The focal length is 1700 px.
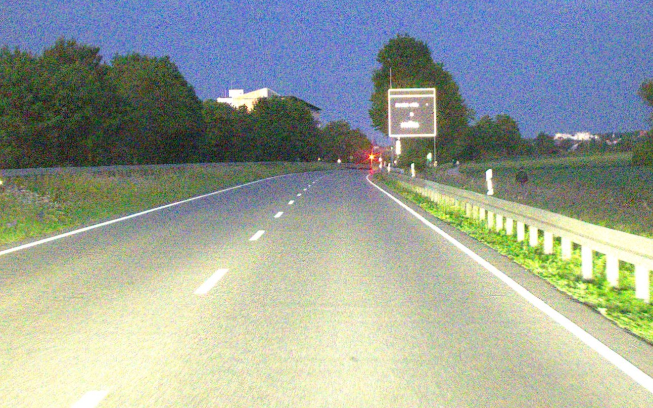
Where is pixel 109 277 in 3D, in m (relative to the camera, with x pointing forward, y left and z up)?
(21.07, 2.69, -0.90)

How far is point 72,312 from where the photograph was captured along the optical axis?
16.5 m

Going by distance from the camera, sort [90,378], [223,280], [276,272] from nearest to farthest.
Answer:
[90,378] → [223,280] → [276,272]

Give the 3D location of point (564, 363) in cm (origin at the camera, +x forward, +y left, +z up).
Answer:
(1254, -176, -117)

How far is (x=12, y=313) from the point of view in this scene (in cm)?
1627

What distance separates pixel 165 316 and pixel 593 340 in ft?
14.0

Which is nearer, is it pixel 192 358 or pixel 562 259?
pixel 192 358

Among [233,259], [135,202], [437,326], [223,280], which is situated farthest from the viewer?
[135,202]

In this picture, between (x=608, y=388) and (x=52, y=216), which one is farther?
(x=52, y=216)

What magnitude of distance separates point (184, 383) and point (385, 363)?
5.81 feet

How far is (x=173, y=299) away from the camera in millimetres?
18051

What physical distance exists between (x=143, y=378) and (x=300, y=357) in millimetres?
1638

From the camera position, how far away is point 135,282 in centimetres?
2033

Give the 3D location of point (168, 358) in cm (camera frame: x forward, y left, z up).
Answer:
(1291, 120, -117)

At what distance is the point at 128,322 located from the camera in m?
15.6

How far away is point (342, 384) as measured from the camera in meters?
11.5

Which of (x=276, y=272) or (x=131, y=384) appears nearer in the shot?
(x=131, y=384)

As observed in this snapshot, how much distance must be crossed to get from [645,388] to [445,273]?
1094cm

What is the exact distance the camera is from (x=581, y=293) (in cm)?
1920

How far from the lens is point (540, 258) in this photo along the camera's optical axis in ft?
83.9

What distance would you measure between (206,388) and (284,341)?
2.94 meters

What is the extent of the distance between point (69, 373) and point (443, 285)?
880 cm

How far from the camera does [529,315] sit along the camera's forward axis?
16.3 metres
